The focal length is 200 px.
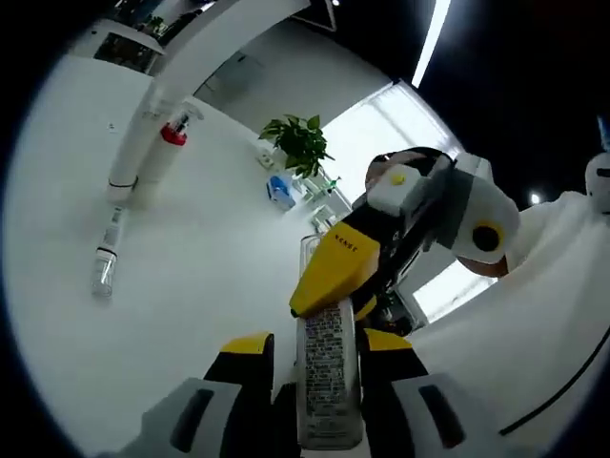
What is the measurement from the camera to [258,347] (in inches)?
3.32

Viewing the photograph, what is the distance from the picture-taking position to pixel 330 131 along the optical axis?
7.326 ft

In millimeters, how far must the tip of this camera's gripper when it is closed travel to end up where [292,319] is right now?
281

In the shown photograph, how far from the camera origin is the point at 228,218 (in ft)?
1.38

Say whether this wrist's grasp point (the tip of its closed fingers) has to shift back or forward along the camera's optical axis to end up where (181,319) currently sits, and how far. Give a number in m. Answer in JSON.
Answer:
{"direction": "forward", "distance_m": 0.069}

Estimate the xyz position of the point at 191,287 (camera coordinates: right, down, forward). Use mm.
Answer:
(-170, 62, 236)

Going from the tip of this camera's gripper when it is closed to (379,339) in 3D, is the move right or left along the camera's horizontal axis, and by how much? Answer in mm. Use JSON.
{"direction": "right", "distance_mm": 35}

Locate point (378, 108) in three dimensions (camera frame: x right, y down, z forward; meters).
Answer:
(0.830, -1.716, 2.071)

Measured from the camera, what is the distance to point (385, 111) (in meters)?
2.07

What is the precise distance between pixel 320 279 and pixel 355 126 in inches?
102.26

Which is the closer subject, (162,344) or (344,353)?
(344,353)

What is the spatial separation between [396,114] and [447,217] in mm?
2688

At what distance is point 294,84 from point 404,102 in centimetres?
149.4

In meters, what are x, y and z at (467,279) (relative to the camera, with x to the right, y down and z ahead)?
(2.225, 0.533, 2.266)

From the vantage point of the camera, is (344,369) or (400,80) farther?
(400,80)

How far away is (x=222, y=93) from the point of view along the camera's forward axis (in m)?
2.24

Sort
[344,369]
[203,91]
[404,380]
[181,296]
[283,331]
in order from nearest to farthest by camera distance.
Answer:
[404,380], [344,369], [181,296], [283,331], [203,91]

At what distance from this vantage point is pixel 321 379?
0.08 meters

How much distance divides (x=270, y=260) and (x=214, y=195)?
0.674 ft

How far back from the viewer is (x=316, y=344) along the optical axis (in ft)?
0.28

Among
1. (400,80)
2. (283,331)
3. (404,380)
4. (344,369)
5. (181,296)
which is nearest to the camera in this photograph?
(404,380)

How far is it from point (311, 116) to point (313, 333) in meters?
2.68

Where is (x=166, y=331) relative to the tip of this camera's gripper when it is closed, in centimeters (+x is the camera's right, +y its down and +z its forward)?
(-16.4, 5.0, 4.0)

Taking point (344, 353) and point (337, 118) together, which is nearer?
point (344, 353)

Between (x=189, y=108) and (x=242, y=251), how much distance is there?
28.6 centimetres

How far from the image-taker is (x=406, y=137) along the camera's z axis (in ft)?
6.90

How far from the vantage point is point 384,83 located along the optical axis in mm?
1954
